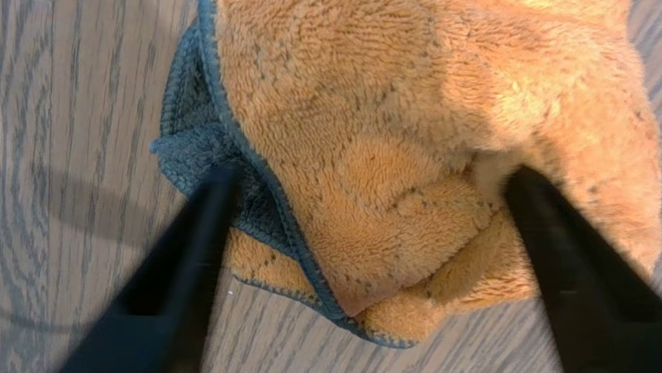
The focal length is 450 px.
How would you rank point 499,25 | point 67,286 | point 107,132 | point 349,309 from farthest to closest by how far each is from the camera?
1. point 67,286
2. point 107,132
3. point 349,309
4. point 499,25

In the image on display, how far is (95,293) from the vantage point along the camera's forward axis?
0.620ft

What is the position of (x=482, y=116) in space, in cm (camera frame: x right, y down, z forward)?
(3.4, -1.6, 10.1)

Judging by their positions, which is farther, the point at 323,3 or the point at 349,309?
the point at 349,309

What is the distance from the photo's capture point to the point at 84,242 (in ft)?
0.583

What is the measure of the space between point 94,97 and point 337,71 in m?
0.092

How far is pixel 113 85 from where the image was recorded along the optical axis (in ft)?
0.494

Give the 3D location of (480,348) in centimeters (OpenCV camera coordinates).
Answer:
(7.0, 7.7, 20.7)

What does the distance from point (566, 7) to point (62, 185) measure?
0.580 feet

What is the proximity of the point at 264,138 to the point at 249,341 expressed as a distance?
0.119m

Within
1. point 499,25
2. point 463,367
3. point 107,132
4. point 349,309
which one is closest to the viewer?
point 499,25

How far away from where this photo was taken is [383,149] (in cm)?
11.6

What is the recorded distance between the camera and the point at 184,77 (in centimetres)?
14.2

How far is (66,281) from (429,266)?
153 millimetres

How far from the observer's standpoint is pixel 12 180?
0.166 m

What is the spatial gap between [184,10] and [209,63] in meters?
0.035

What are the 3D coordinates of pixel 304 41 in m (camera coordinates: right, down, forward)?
(-0.007, -0.036, 0.112)

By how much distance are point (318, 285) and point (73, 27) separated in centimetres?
11.3

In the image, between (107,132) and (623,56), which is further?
(107,132)

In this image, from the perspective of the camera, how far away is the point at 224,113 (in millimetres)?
121

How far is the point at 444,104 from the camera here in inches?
4.09

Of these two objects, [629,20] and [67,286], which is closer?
[629,20]

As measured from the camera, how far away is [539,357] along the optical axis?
0.695 ft
